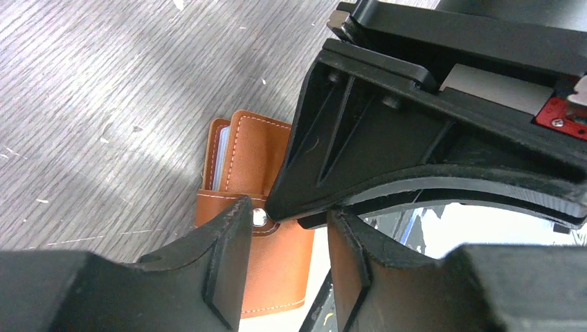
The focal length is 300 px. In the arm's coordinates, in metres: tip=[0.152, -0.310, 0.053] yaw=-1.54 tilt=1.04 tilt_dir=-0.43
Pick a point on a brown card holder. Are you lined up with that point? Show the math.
Brown card holder: pixel (280, 257)
Where the gripper would land, going straight down: (288, 203)
Gap right in the image ≈ 0.004 m
Gap up in the image ≈ -0.031 m
Image right, in the arm's axes = (cos(yaw), sin(yaw)) = (cos(-1.54), sin(-1.54)) = (0.031, -1.000)
Image up, in the arm's axes = (-sin(yaw), cos(yaw)) = (1.000, 0.031)
Move = gap right · image right + gap up · image up = 0.004 · (0.031, -1.000) + (-0.031) · (1.000, 0.031) = (-0.031, -0.005) m
New position = tip + move = (0.152, -0.310) + (-0.031, -0.005) = (0.121, -0.315) m
Distance to move = √((-0.031)² + (-0.005)²) = 0.031 m
Lined up (within 0.02 m)? 0.031 ≥ 0.02, so no
